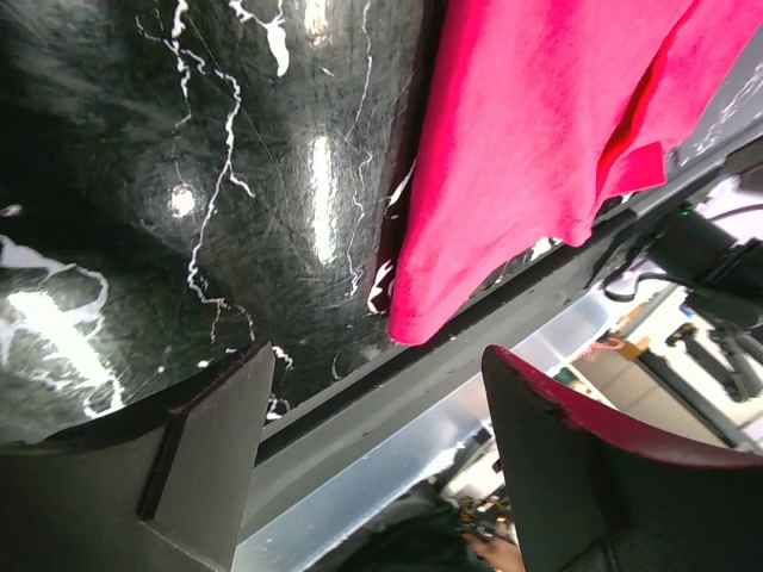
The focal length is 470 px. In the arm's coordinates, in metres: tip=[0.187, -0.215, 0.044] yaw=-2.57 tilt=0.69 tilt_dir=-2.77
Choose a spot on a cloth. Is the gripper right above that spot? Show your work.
Cloth: pixel (563, 100)
Spot straight below the gripper: (314, 278)
Error right in the picture ≈ 0.095 m
Error up in the picture ≈ 0.040 m
Picture right, in the arm's axes = (cos(yaw), sin(yaw)) = (cos(-2.57), sin(-2.57)) = (-0.841, -0.541)
Picture up, in the arm's axes = (-sin(yaw), cos(yaw)) = (0.541, -0.841)
Move = error right × picture right + error up × picture up = 0.095 × (-0.841, -0.541) + 0.040 × (0.541, -0.841) = (-0.058, -0.085) m
New position = tip + move = (0.187, -0.215) + (-0.058, -0.085) = (0.129, -0.300) m
Length of the move = √((-0.058)² + (-0.085)²) = 0.103 m
Lined up (within 0.02 m)? 0.103 ≥ 0.02, so no
